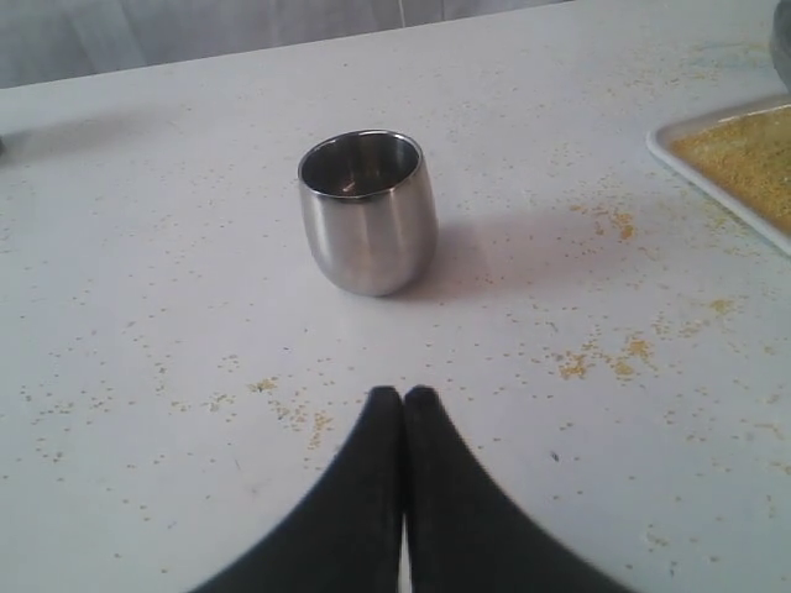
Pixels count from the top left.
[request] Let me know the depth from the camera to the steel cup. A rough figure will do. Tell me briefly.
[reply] Roughly 30 cm.
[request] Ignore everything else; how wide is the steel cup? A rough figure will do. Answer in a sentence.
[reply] My estimate is 7 cm.
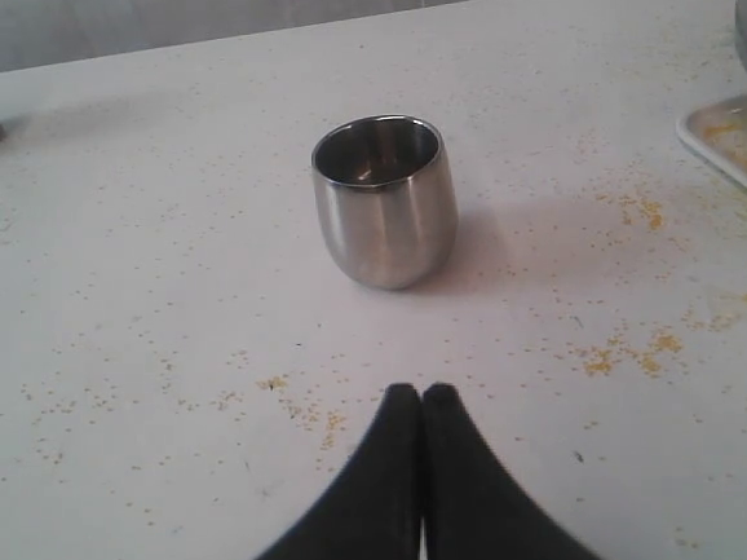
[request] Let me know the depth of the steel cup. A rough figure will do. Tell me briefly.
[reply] Roughly 30 cm.
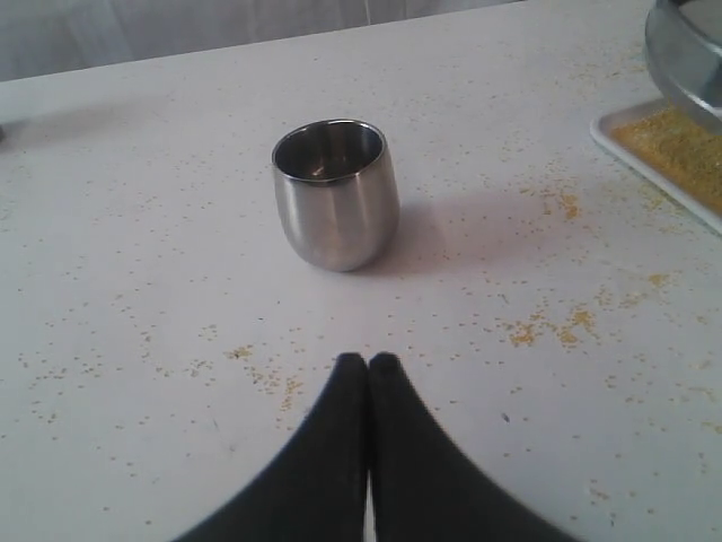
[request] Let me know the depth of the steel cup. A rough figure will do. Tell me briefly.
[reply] Roughly 31 cm.
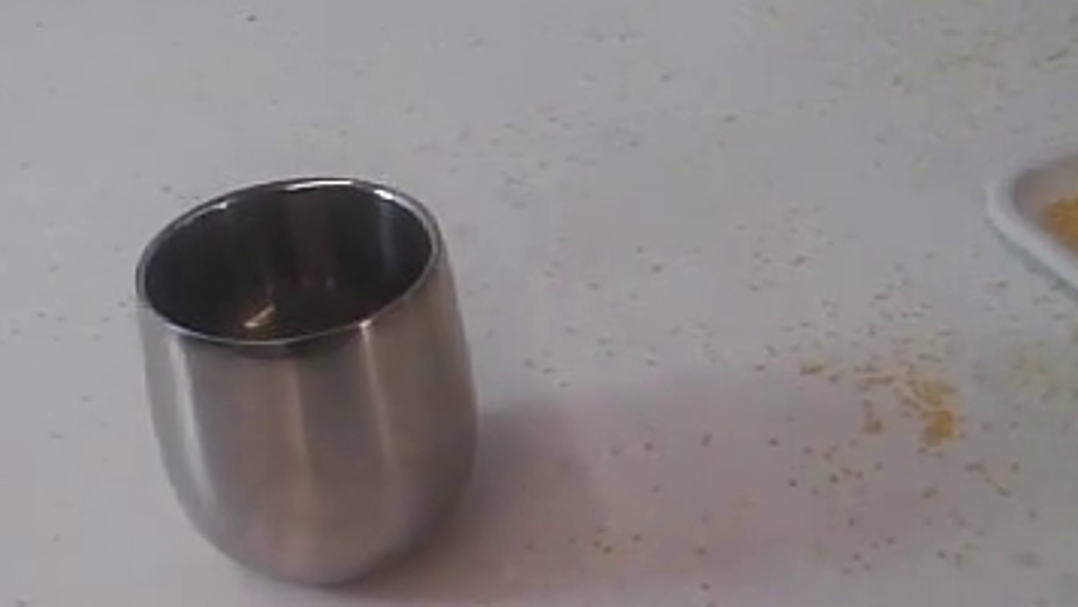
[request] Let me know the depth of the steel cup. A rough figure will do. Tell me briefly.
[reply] Roughly 31 cm.
